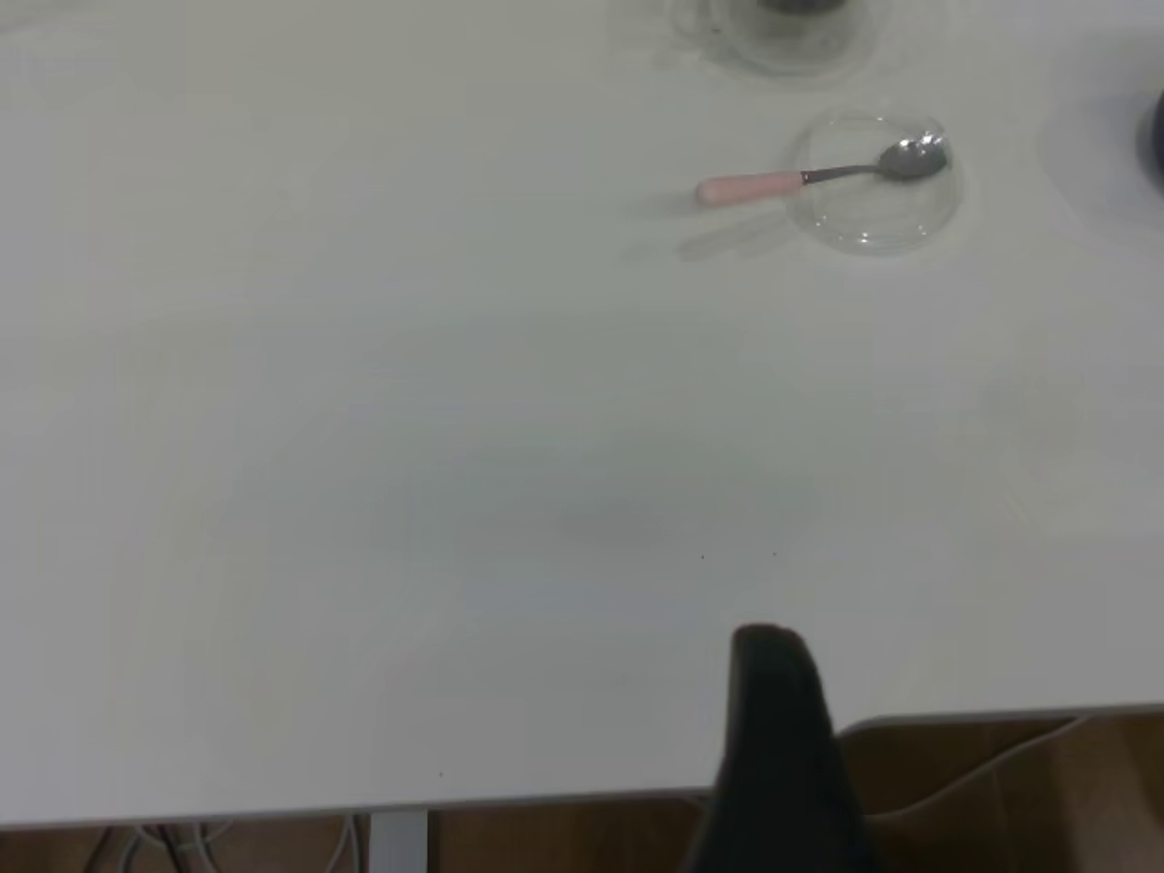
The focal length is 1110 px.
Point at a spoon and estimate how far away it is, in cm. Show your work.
Location: (912, 159)
Opposite edges: (701, 202), (946, 152)
Size in the image = sqrt((946 - 701)^2 + (202 - 152)^2) = 250 px
Actual size: about 13.1 cm
Depth = focal length * actual size / size in the image = 1110 * 13.1 / 250 = 58.2 cm
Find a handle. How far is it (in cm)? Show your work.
Location: (730, 190)
Opposite edges: (696, 194), (803, 182)
Size in the image = sqrt((803 - 696)^2 + (194 - 182)^2) = 108 px
Actual size: about 5.5 cm
Depth = focal length * actual size / size in the image = 1110 * 5.5 / 108 = 56.5 cm
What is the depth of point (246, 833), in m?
1.134
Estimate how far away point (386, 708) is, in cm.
47.1
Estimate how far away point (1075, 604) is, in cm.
48.5
